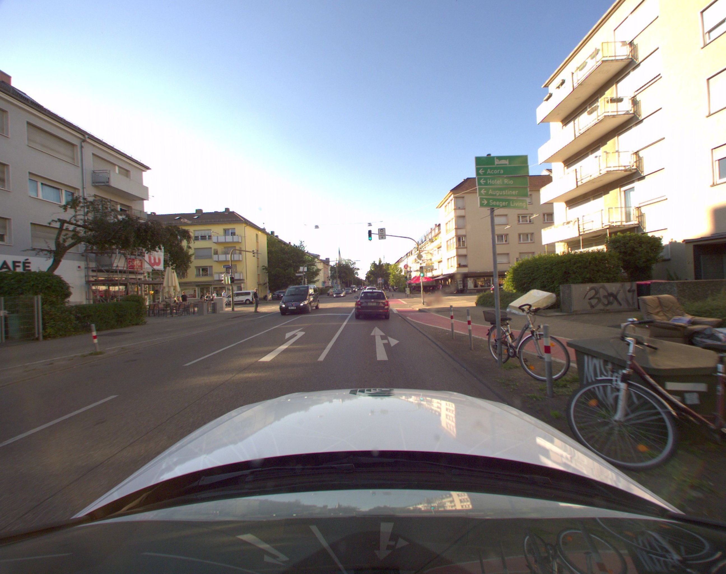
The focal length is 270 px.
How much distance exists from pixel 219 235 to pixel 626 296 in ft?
149

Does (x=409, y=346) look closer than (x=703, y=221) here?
Yes

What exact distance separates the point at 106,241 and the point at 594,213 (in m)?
26.4

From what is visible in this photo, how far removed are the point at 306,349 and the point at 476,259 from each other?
3672 cm

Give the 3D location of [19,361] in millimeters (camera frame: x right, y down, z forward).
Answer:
(-8747, 1875, 6822)

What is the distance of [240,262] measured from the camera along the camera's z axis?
41263 mm

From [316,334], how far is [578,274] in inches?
459

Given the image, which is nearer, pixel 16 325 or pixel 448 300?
pixel 16 325

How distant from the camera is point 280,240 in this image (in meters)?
48.9

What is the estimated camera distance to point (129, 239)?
12.4 meters

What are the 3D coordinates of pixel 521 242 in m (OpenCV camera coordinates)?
(22.06, -6.15, 39.07)

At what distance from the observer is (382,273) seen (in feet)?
194

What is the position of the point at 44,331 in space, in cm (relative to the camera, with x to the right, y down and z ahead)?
(-1142, 161, 960)

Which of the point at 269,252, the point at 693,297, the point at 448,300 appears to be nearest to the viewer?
the point at 693,297

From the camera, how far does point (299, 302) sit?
685 inches

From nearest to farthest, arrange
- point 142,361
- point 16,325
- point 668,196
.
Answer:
point 142,361 < point 16,325 < point 668,196

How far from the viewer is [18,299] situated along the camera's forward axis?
9886 millimetres

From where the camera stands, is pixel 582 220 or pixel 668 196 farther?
pixel 582 220

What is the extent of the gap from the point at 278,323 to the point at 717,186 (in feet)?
61.5

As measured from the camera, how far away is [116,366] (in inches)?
242

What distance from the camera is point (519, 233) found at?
38908mm

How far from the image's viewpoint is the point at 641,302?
19.7 ft

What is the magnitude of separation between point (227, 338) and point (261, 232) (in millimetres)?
42965
